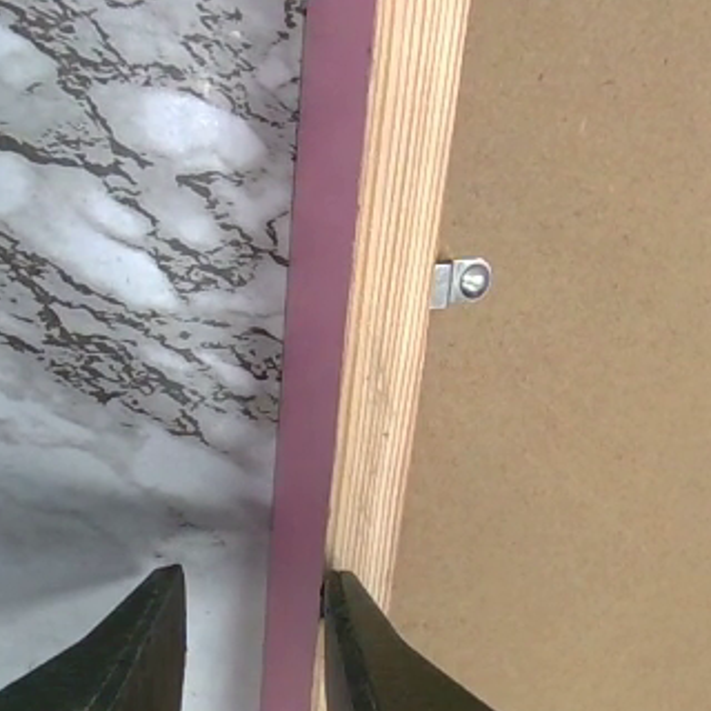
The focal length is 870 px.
Prompt: What is the lateral distance, with direction, from the gripper tips to the brown backing board located at (x=701, y=489)?
Response: 10.8 centimeters to the right

Prompt: Question for the scene: gripper goes 2.3 centimeters ahead in its facing direction — is the brown backing board located at (x=701, y=489) still beyond it?
Response: yes

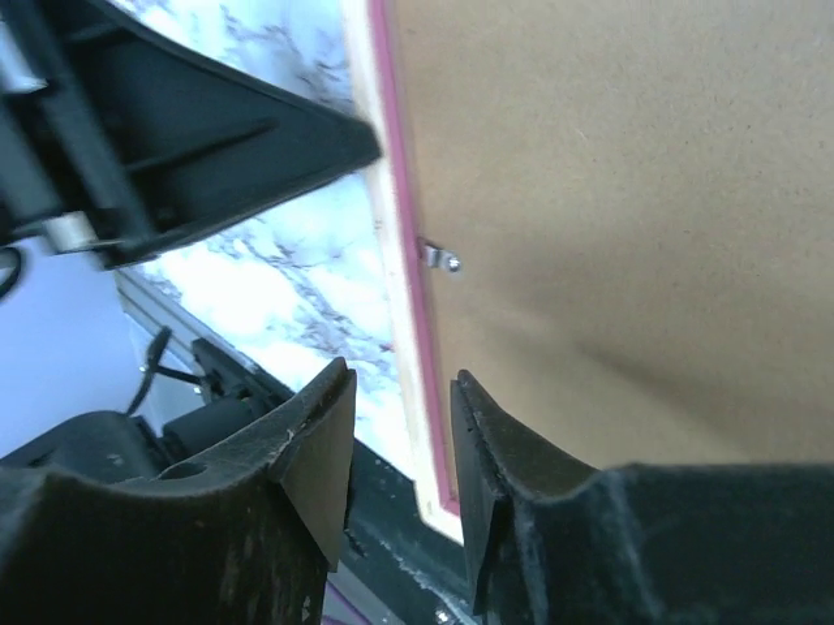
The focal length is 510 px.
Prompt: What is the lateral distance, with direction, from the gripper tips to the brown backing board located at (x=623, y=159)?
Response: 6.0 centimeters to the right

Prompt: Question for the scene: gripper goes 9 centimeters ahead in its facing direction — is the brown backing board located at (x=623, y=159) still beyond it?
Response: no

